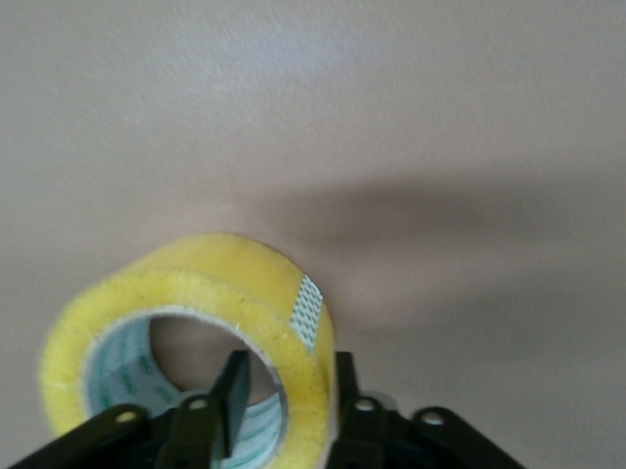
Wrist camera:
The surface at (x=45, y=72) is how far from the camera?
17.2 cm
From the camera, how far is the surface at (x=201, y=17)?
15.8 cm
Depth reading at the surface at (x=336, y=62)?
15.5 cm
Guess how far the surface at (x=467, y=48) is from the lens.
14.8 cm
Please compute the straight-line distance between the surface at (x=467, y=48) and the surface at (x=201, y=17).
10.7 cm
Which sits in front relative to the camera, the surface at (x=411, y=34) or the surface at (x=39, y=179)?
the surface at (x=411, y=34)
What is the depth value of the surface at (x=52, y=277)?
19.7 cm
